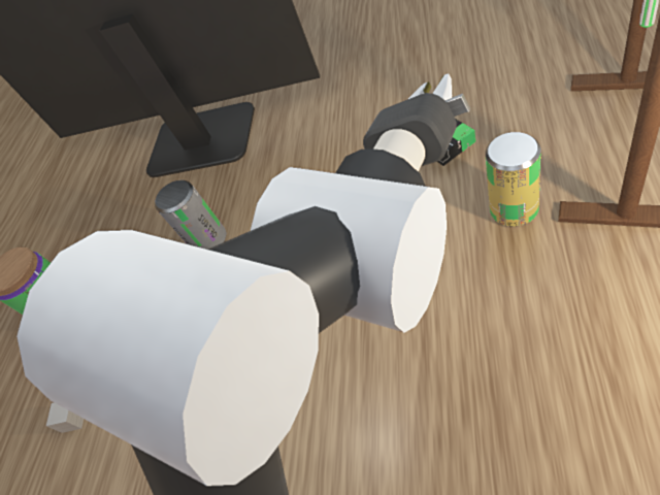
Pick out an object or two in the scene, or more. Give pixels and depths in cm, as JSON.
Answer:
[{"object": "monitor", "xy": [154, 68], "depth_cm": 88.6}, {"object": "can", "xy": [514, 178], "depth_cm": 64.0}, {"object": "cube", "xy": [63, 419], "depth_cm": 71.9}]

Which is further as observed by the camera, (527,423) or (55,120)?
(55,120)

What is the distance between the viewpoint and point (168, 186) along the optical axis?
2.640 ft

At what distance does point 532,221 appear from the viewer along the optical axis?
0.72m

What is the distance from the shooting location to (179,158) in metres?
1.03

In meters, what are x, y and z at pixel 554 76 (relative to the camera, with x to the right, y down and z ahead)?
(0.377, -0.287, 0.866)

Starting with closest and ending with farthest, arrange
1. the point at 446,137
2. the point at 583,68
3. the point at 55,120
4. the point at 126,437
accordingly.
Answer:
the point at 126,437 < the point at 446,137 < the point at 583,68 < the point at 55,120

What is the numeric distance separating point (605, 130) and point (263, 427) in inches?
28.55

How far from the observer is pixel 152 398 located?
0.22 m

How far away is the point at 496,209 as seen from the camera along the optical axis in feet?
2.32

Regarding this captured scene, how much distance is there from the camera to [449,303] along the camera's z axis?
68.3 cm

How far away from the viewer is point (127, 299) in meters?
0.24

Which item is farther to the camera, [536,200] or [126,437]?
[536,200]

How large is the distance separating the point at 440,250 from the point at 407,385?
0.922 ft

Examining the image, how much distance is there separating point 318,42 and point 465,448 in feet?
2.95

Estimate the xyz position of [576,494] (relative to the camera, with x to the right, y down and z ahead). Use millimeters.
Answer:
(249, 249, 520)

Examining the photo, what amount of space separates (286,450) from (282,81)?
2.039ft

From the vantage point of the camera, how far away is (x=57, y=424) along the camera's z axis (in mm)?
720
